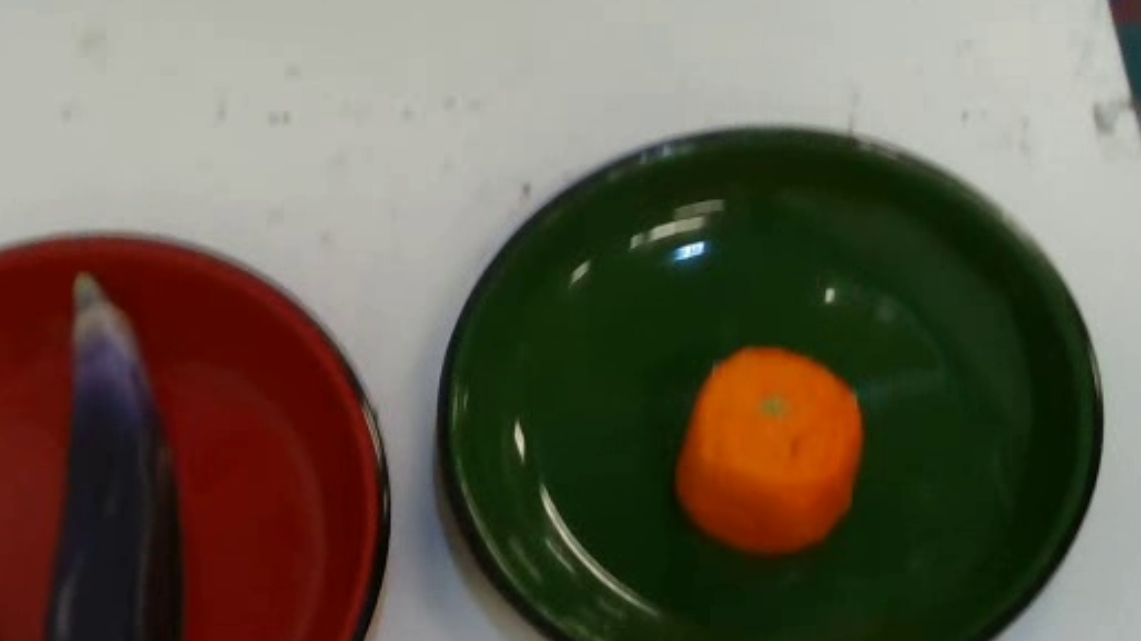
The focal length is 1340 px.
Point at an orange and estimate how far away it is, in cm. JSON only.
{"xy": [766, 469], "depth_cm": 43.9}
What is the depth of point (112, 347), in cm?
50.0
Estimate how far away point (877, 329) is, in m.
0.507
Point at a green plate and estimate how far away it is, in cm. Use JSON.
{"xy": [831, 247], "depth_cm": 52.0}
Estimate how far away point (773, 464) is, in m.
0.439
